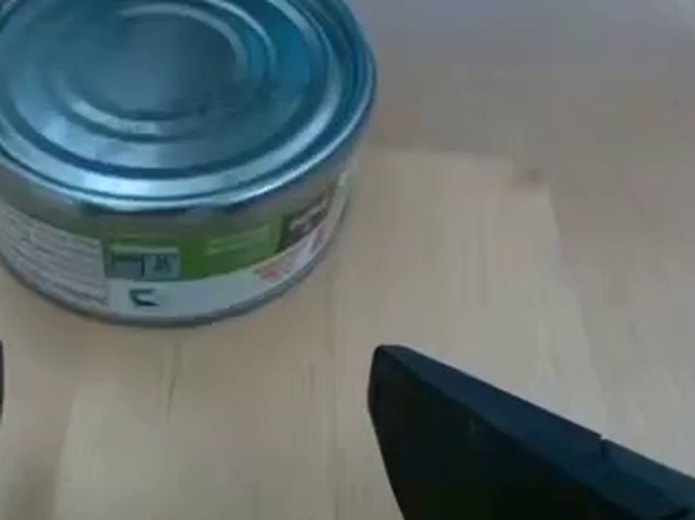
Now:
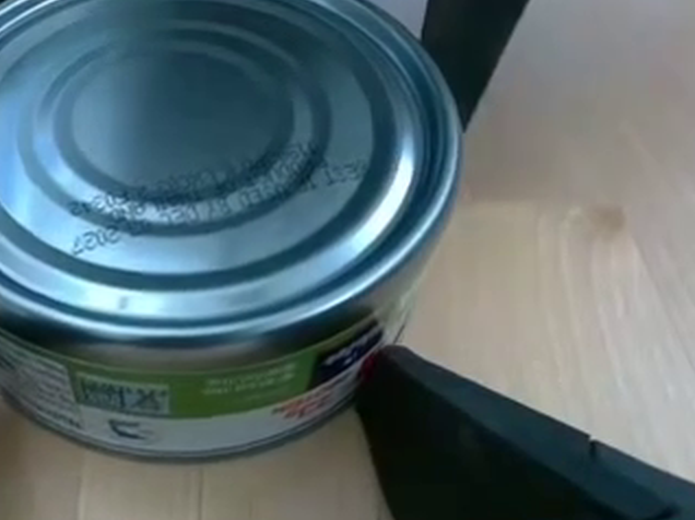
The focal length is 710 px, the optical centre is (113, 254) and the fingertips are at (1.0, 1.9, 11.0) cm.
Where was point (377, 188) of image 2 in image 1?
[315, 107]
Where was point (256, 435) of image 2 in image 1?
[238, 297]
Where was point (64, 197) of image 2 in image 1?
[78, 118]
